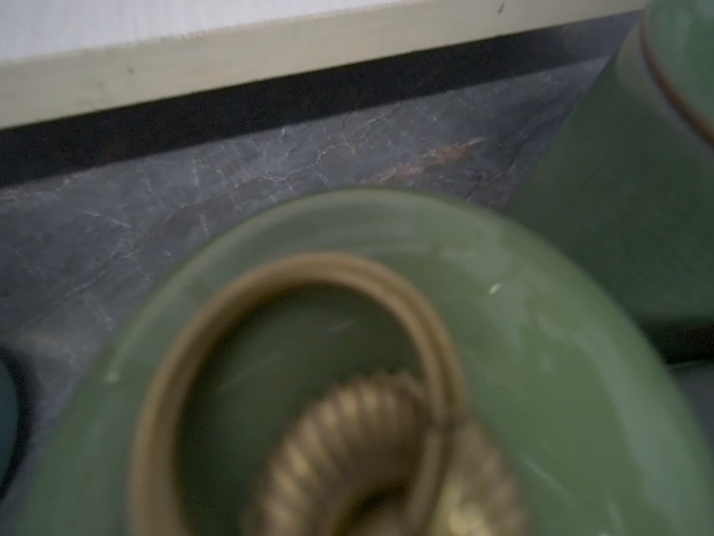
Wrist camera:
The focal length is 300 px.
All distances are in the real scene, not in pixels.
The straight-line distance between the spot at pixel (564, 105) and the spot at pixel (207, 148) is 197 mm.
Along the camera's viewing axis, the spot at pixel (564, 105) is 172 mm out.
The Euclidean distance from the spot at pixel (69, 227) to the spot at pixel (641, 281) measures 193 mm.
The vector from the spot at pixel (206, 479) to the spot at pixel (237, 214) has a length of 103 mm.
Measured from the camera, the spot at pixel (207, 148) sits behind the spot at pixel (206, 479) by 95 mm.
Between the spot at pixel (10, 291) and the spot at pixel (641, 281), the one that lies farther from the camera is the spot at pixel (10, 291).
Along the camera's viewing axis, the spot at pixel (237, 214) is 133 mm out.
